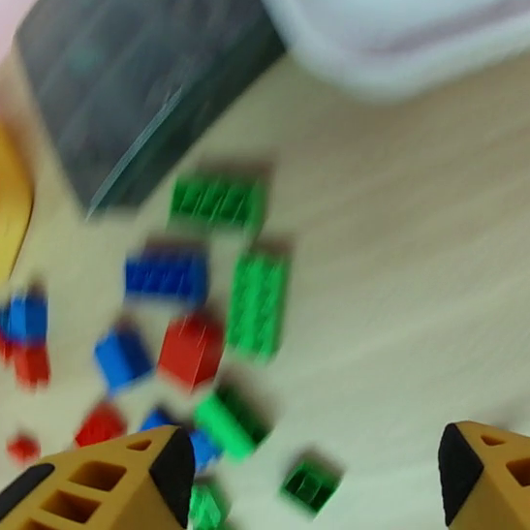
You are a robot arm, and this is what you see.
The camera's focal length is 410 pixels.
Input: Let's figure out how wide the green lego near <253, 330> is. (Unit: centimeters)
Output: 3.4 cm
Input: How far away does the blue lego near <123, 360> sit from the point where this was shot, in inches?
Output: 10.7 in
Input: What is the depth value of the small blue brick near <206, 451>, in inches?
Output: 9.7 in
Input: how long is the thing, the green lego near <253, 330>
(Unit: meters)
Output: 0.066 m
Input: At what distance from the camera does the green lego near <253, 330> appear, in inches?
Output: 9.9 in
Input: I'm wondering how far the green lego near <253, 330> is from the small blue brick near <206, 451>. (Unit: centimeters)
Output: 9.4 cm
